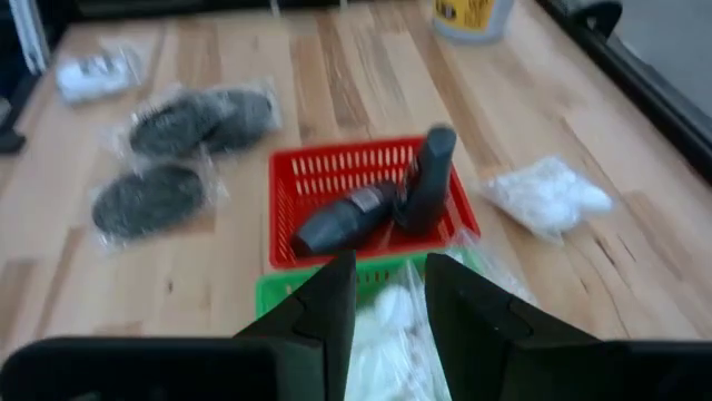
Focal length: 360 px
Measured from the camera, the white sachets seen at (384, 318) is 229 millimetres away.
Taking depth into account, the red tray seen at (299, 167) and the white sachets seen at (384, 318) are 157 millimetres apart.
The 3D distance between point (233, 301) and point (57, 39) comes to 505 millimetres.
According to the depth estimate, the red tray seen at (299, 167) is 325 millimetres from the camera.
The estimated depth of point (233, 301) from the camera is 293 millimetres.
